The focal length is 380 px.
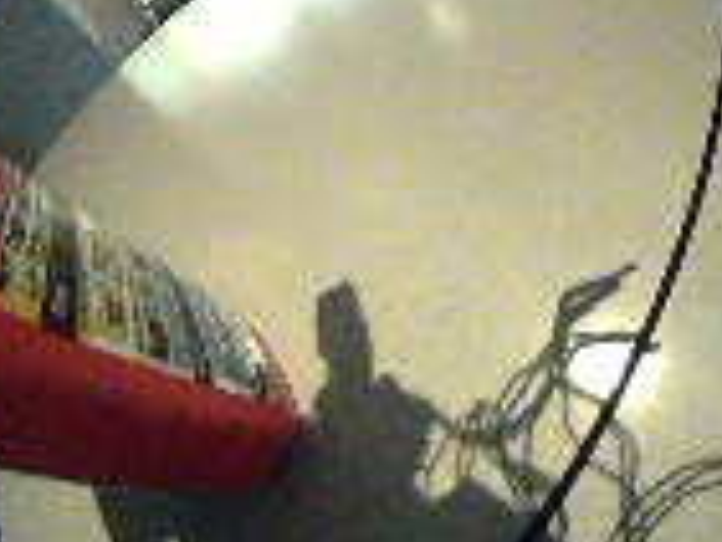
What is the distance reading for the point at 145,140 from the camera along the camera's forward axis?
0.405m

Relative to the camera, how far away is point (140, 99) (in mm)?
495

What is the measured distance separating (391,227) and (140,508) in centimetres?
19.7

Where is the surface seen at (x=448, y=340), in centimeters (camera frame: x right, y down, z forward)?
(3.4, 2.7, 14.5)

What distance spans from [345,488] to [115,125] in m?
0.596

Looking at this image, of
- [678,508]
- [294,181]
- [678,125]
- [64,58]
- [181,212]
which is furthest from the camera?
[64,58]

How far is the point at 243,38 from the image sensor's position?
0.430 meters

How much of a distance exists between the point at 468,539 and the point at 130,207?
381 mm

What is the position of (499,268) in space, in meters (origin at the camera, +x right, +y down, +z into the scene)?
(0.056, -0.002, 0.151)

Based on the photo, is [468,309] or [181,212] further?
[181,212]

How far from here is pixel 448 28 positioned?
0.882ft

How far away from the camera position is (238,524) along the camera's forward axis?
0.455 ft

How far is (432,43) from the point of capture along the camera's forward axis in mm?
264

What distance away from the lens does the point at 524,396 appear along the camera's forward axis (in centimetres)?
11.9

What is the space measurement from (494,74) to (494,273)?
5.64 inches

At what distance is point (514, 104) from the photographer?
0.644 feet

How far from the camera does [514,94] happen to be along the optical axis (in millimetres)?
201

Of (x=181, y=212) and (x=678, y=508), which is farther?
(x=181, y=212)

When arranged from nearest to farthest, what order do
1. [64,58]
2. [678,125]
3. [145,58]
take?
[678,125]
[145,58]
[64,58]

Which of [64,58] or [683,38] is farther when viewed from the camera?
[64,58]

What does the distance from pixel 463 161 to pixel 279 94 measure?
0.200 m

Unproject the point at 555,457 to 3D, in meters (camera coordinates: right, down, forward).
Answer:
(0.062, 0.059, 0.105)

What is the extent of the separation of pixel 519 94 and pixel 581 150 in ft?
0.191
